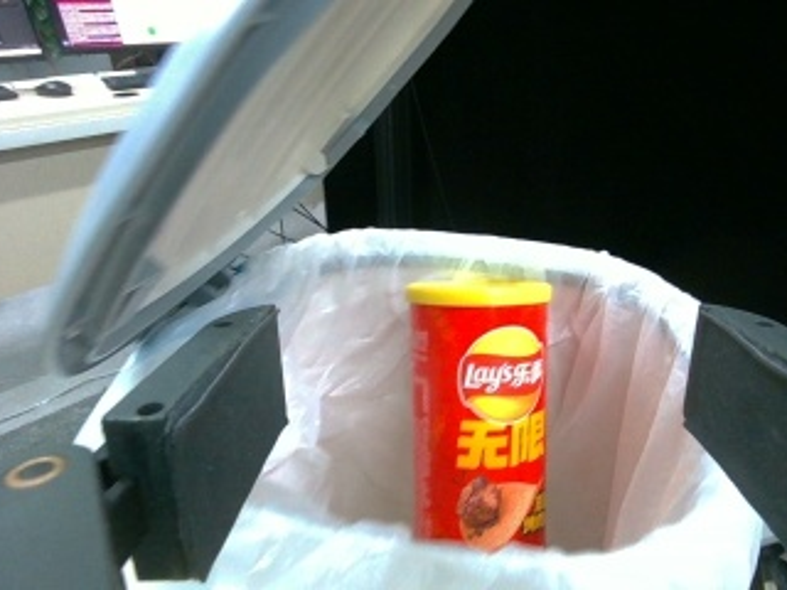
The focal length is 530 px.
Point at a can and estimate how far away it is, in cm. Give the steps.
Position in the image: (475, 318)
Opposite edges: (414, 415), (544, 415)
Size in the image = 544 - 414 = 130 px
True size ≈ 5.9 cm
Distance = focal length * true size / size in the image = 530 * 5.9 / 130 = 24.1 cm
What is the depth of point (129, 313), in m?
0.156
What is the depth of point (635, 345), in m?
0.250
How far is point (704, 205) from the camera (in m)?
0.707
